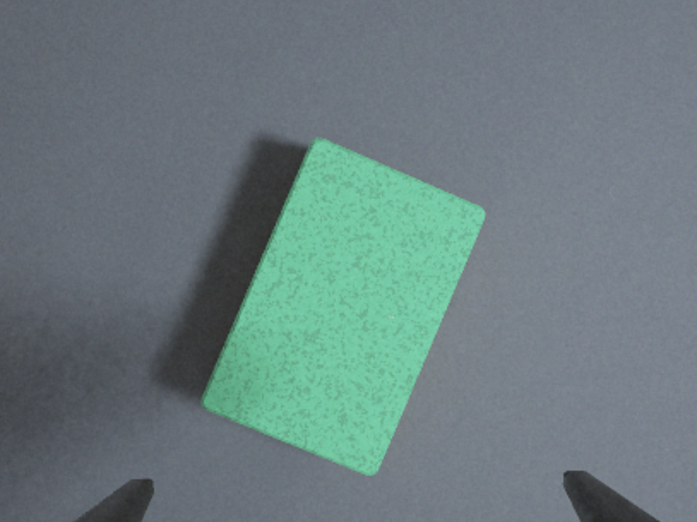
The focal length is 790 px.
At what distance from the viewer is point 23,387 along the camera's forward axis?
262mm

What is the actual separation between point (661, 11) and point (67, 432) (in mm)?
246

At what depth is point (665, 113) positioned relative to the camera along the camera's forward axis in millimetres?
269

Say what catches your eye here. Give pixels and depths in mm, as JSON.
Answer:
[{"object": "sponge", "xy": [343, 307], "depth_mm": 232}]

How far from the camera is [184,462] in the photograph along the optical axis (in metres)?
0.27

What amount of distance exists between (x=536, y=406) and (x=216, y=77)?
15.5 cm

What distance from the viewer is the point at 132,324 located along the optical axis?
0.26 meters

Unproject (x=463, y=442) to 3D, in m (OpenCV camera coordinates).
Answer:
(0.039, 0.062, 0.269)

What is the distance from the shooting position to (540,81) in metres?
0.27

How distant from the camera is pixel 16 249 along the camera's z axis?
10.26 inches

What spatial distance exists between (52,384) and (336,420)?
3.90 inches

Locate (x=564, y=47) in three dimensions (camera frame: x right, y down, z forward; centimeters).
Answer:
(7.4, -7.3, 26.7)

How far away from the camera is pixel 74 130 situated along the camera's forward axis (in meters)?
0.26

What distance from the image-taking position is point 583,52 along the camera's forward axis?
26.7 cm
